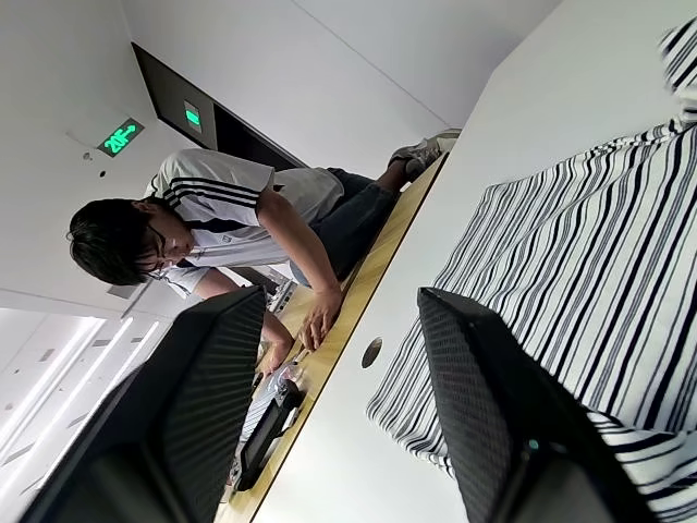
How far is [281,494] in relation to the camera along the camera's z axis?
0.461m

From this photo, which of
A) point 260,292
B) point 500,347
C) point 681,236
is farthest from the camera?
point 681,236

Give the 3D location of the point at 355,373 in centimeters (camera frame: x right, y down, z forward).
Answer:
(0.9, 13.8, 48.2)

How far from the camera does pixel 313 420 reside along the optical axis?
1.703 feet

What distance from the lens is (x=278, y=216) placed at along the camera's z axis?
2.836ft

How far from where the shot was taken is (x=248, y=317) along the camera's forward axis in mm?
89

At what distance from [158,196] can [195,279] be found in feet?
0.893

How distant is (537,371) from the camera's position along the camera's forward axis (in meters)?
0.058

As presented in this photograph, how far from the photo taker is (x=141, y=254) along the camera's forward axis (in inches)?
32.24

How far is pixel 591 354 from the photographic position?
18.5 centimetres

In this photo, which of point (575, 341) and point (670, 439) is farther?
point (575, 341)

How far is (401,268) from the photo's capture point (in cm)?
56.7

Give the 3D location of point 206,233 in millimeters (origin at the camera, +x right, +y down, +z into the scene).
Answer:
(-417, -132, 961)

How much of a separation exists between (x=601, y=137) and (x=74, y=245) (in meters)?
0.991

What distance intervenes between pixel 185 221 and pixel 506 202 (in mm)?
860

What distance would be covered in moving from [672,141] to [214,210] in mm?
900

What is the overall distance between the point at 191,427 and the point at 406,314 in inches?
15.61

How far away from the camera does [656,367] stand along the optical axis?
15.4cm

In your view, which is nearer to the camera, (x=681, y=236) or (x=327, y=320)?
(x=681, y=236)

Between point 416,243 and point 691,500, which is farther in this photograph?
point 416,243

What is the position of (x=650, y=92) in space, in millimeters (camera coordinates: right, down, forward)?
(260, -161, 280)

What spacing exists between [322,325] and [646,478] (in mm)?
661

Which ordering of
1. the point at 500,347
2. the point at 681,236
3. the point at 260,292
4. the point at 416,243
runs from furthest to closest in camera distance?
the point at 416,243 → the point at 681,236 → the point at 260,292 → the point at 500,347
